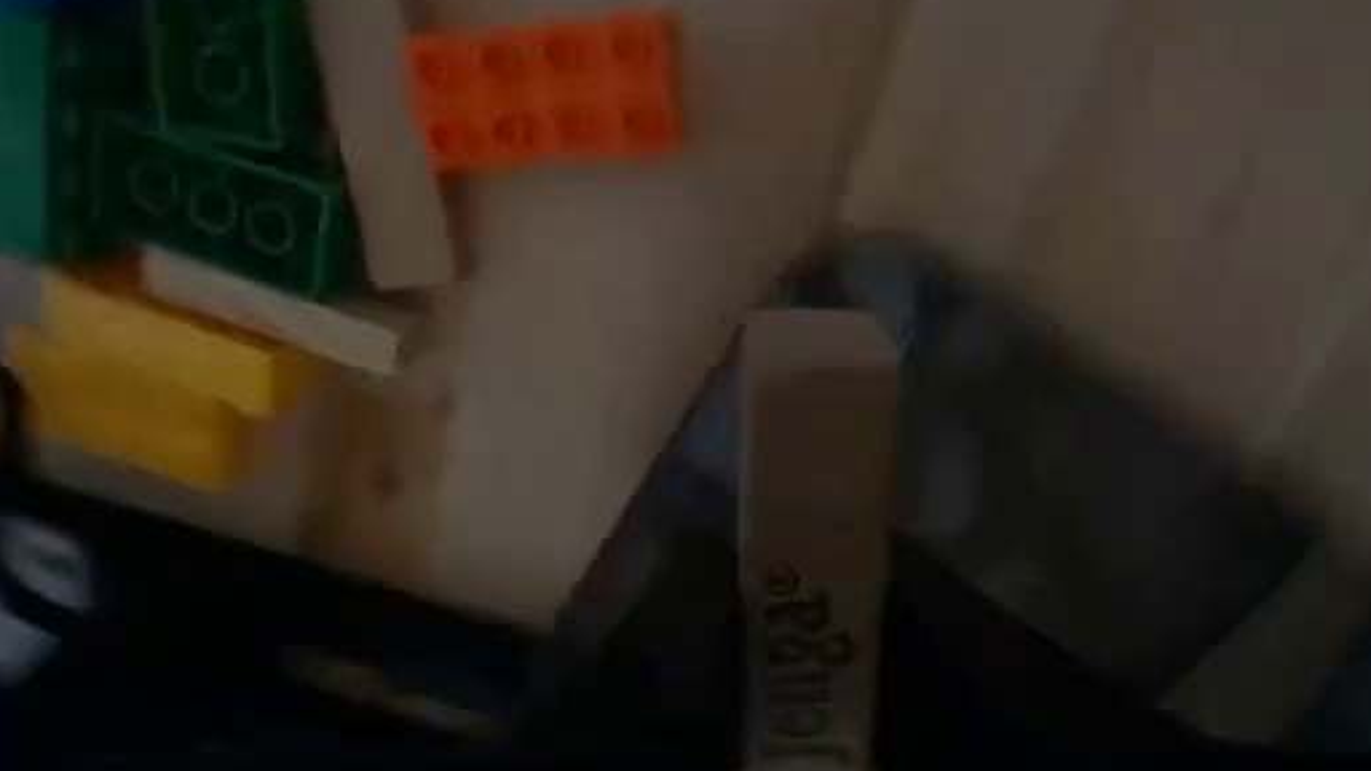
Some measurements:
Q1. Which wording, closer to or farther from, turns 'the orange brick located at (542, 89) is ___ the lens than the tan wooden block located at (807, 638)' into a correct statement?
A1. Farther from.

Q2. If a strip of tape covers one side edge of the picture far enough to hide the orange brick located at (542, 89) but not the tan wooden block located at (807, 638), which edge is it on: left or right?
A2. Left.

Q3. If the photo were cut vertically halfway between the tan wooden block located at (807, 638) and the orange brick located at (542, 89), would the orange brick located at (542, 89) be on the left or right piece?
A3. Left.

